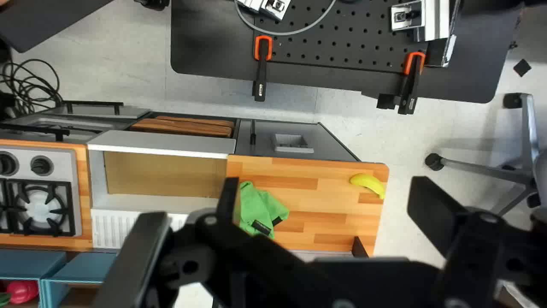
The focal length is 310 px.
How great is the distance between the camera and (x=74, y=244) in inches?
31.42

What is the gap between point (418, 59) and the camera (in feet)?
1.781

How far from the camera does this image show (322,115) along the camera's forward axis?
129.7 centimetres

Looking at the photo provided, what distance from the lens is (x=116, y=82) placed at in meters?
1.243

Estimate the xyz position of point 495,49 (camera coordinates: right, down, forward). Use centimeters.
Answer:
(40.3, -18.8, 56.7)

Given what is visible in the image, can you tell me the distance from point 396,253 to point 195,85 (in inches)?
47.18

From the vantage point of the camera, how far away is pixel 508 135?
1.352 m

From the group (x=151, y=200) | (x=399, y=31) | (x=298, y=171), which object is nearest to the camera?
(x=399, y=31)

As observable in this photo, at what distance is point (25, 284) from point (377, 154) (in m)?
1.235

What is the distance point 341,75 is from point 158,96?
912 mm

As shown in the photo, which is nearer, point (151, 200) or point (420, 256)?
point (151, 200)

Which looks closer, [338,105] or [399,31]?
[399,31]

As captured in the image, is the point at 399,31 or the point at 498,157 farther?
the point at 498,157

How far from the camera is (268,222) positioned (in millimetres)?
747

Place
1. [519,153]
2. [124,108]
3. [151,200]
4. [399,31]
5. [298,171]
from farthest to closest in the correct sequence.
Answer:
[519,153] → [124,108] → [151,200] → [298,171] → [399,31]

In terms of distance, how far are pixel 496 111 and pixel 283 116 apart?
0.900 m

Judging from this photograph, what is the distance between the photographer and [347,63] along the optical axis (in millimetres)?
555

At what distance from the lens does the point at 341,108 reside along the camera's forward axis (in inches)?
50.85

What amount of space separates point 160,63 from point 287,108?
52.7cm

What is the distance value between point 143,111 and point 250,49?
0.761 meters

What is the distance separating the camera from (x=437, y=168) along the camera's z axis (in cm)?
133.5

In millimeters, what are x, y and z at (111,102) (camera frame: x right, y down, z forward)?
(-565, -179, 1102)

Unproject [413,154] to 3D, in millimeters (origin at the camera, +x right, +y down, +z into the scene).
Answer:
(611, 3, 1358)
